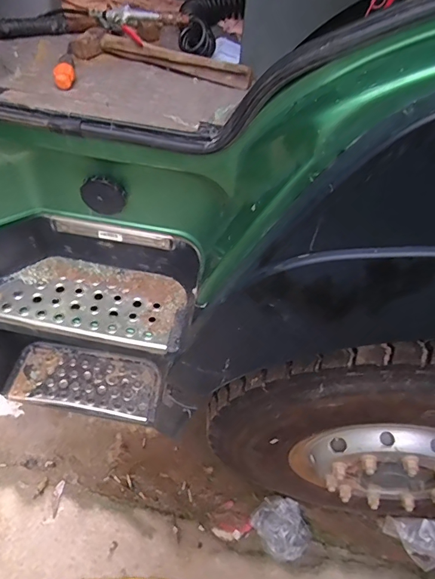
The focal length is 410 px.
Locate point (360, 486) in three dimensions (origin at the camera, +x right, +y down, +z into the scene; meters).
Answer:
(0.477, 0.656, 1.373)

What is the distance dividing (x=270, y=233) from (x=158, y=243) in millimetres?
387

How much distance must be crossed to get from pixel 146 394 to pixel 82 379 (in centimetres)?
19.4

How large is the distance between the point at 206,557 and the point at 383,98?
1.557m

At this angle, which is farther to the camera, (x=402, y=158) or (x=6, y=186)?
(x=6, y=186)

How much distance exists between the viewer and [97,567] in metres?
1.383

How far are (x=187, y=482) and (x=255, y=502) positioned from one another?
0.932 feet

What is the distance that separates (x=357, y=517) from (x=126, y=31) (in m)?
1.852

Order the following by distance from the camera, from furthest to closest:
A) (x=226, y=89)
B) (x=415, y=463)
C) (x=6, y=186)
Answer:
(x=415, y=463) → (x=6, y=186) → (x=226, y=89)

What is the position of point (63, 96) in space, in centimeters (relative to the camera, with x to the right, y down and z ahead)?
(-26.2, -32.7, 69.9)

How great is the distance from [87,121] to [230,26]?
0.582 meters

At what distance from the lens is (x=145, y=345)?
35.13 inches

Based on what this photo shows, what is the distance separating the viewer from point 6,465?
64.68 inches

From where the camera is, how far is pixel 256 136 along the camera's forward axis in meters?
0.628

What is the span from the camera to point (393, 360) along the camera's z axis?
90.1 cm

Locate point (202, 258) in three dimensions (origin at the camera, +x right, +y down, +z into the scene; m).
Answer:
(-0.031, -0.067, 0.881)

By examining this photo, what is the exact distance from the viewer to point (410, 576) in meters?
1.601

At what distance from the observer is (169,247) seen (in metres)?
0.943

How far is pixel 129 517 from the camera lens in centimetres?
154.5

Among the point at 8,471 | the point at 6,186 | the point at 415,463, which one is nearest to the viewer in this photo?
the point at 6,186

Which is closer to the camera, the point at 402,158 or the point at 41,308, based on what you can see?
the point at 402,158

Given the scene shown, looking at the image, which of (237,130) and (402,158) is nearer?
(402,158)

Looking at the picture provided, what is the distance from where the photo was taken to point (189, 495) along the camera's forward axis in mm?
1630
